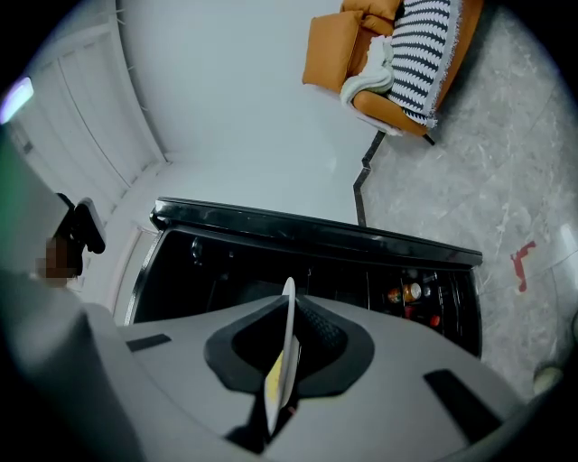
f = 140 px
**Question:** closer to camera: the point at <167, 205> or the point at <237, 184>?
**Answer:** point at <167, 205>

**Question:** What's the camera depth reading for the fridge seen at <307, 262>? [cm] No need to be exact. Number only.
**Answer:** 29

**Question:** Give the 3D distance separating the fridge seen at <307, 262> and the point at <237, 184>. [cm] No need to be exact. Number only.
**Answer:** 131

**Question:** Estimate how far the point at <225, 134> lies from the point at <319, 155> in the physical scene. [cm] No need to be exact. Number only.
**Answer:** 104

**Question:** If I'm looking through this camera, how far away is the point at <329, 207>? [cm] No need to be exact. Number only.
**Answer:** 130

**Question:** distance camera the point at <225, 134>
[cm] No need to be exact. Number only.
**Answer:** 122

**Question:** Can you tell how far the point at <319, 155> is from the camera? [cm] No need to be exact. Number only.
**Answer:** 133

